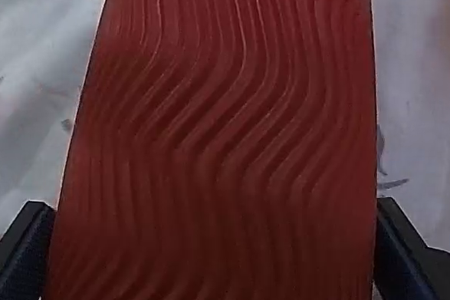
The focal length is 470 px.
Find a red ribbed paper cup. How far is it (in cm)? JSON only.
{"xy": [221, 110], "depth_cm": 7.9}
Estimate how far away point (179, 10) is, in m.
0.086
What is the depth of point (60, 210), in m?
0.091
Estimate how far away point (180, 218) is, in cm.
7.5
